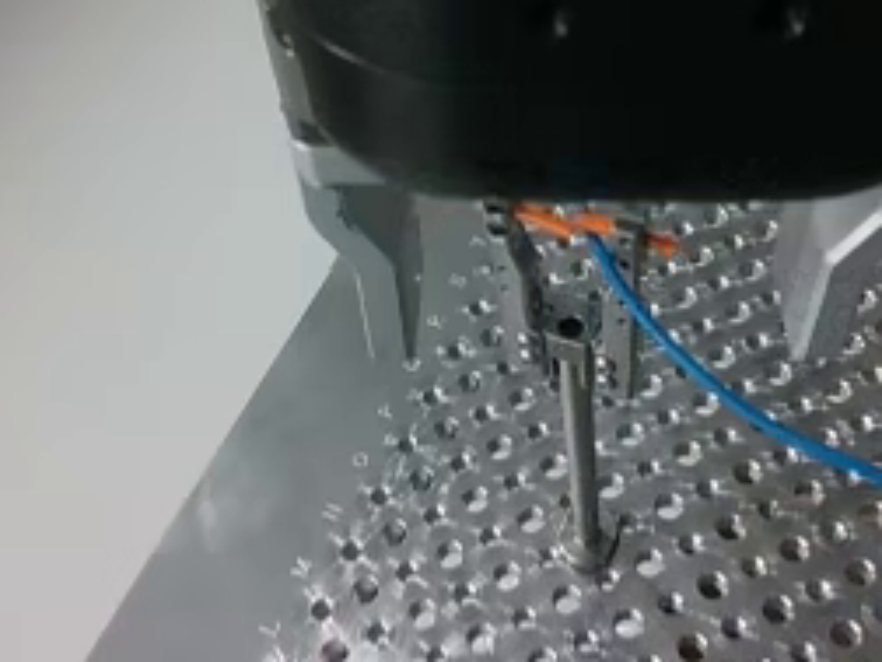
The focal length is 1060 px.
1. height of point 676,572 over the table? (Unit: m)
0.000
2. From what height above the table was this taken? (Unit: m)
0.323
